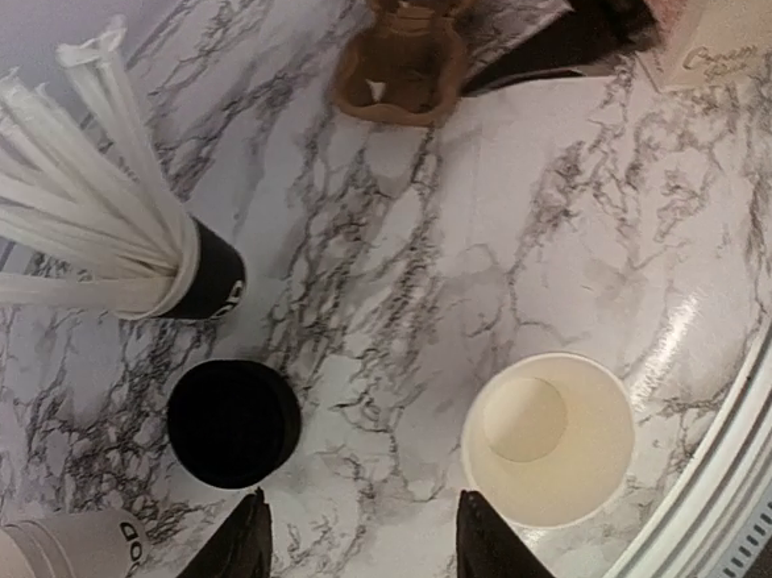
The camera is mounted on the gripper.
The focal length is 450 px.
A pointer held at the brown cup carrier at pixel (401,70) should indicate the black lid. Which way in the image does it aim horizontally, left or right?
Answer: left
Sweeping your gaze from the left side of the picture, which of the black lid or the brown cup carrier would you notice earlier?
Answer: the black lid
